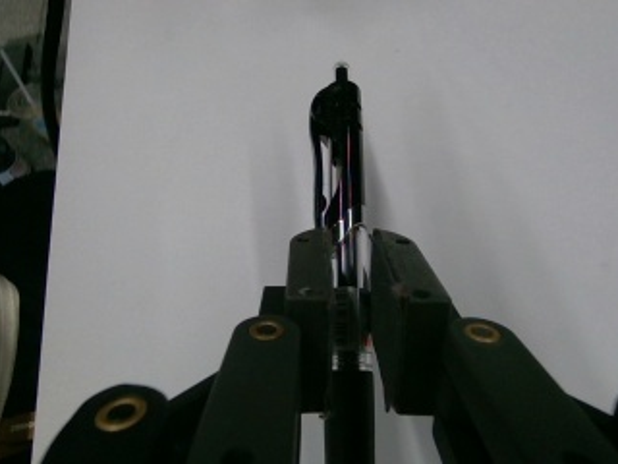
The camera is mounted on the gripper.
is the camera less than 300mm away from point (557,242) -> Yes.
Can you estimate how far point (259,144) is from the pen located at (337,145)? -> Approximately 83mm.
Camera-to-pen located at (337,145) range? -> Approximately 104mm.
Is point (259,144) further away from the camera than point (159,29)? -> No.
